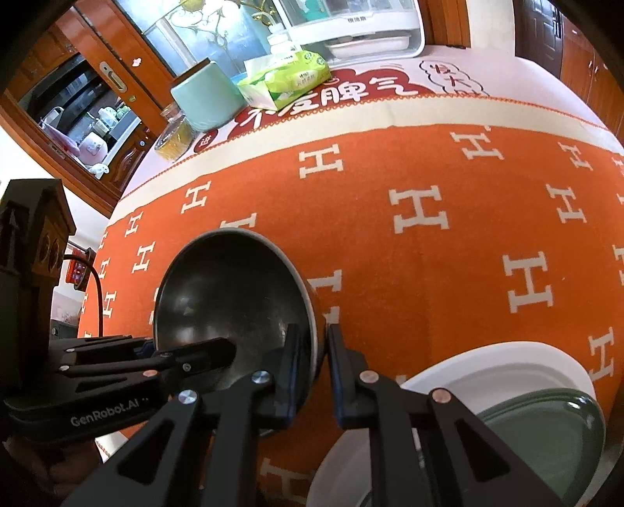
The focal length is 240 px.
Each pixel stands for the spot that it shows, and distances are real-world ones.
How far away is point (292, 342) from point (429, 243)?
0.12 meters

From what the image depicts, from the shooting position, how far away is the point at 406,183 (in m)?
0.19

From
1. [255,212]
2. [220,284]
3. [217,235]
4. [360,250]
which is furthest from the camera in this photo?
[255,212]

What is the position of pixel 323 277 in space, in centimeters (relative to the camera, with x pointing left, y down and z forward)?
(-0.8, 0.7, 17.9)

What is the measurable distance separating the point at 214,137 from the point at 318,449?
1.519 feet

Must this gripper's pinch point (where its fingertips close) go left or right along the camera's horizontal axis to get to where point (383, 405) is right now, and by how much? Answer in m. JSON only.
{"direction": "right", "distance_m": 0.021}

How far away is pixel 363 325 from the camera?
6.11 inches

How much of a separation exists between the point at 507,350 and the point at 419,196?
138mm

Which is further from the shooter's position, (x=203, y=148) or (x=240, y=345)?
(x=203, y=148)

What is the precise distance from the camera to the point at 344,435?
114 millimetres

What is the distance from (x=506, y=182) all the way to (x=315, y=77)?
32.4 cm

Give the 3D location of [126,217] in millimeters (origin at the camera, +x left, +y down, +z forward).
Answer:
(377, -105, 365)

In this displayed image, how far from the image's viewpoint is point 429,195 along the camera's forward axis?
177 mm

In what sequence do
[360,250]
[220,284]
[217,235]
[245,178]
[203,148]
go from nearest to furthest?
1. [217,235]
2. [220,284]
3. [360,250]
4. [245,178]
5. [203,148]

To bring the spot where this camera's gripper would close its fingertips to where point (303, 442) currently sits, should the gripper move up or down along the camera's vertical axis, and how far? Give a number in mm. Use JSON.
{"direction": "down", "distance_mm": 83}

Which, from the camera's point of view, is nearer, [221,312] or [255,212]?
[221,312]

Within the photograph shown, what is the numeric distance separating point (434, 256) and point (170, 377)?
0.18 meters

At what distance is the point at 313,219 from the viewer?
0.668ft

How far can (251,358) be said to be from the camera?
141 mm

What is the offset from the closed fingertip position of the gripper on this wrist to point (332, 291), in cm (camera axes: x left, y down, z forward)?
(-1.3, -2.0, 4.3)

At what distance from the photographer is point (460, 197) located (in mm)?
167

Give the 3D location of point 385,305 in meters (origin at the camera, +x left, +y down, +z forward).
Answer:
(-0.050, 0.025, 0.156)

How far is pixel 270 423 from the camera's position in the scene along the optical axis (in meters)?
0.06

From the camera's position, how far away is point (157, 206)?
32.0cm

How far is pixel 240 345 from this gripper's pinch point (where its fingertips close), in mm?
52

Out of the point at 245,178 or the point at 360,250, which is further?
the point at 245,178

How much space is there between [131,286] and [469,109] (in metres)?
0.51
